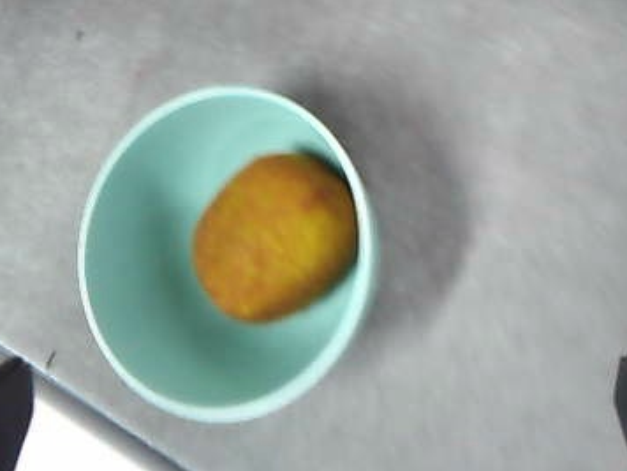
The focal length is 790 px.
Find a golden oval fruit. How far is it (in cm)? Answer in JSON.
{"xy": [273, 237], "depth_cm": 29.1}
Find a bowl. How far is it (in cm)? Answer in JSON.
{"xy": [125, 297], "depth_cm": 31.7}
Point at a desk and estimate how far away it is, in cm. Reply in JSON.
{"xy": [541, 297], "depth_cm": 29.8}
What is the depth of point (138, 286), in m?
0.324
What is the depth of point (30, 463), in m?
0.374
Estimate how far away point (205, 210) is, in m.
0.315
